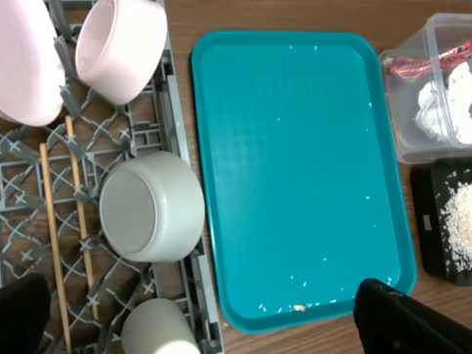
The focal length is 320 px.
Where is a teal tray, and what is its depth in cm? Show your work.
Pixel: (291, 168)
Endpoints: (282, 32), (323, 320)
Size in the image = √((323 − 282)² + (320 − 32)²) = 291 px
Actual size ≈ 41.3 cm
Distance from the camera = focal length × actual size / size in the image = 320 × 41.3 / 291 = 45.4 cm
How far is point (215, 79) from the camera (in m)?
0.449
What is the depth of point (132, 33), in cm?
29.5
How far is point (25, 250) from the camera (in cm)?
36.4
